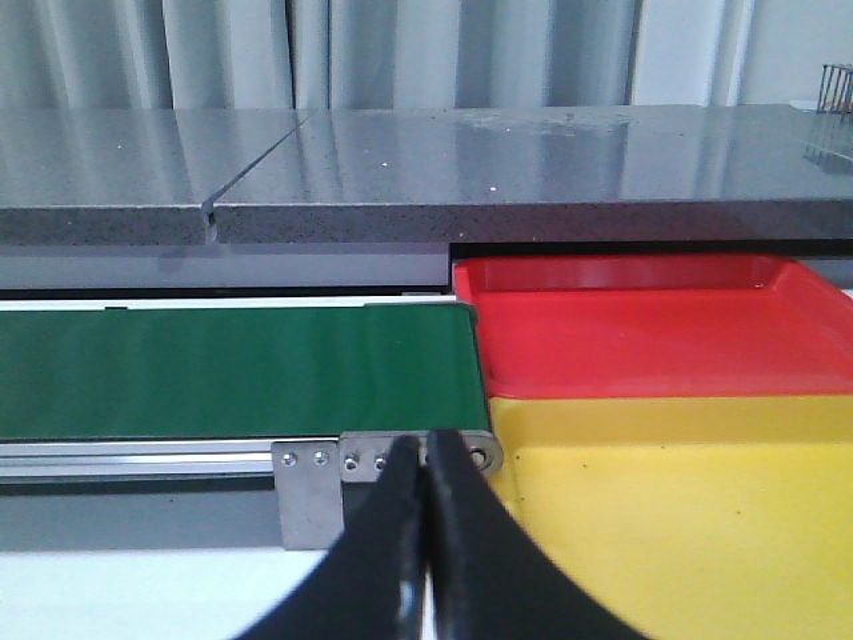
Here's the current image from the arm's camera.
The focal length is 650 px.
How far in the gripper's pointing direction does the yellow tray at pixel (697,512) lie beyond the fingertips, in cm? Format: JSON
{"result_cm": 20.6}
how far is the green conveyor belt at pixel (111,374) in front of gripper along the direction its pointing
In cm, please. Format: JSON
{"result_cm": 24.5}
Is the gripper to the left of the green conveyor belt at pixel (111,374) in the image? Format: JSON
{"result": false}
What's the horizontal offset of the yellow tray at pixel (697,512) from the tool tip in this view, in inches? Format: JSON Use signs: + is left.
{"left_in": -5.8}
